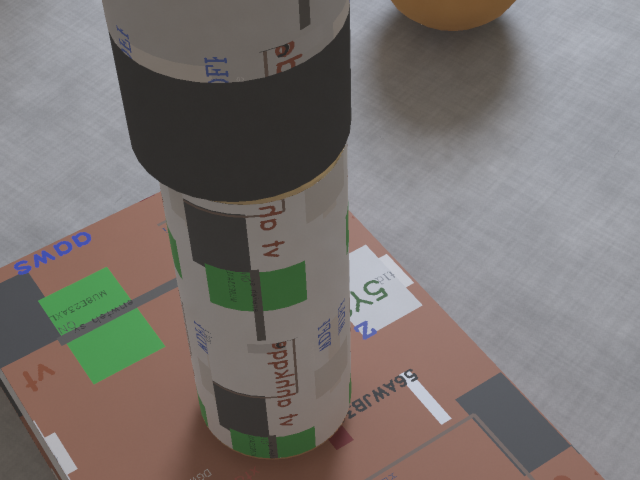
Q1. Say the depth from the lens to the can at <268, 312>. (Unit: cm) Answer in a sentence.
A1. The z-distance from the camera to the can at <268, 312> is 35.3 cm.

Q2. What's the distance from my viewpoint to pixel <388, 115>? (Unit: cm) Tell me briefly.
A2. Measured from the camera, pixel <388, 115> is 57.7 cm away.

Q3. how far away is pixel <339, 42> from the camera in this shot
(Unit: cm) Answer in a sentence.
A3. From where the picture was taken, pixel <339, 42> is about 29.7 cm away.

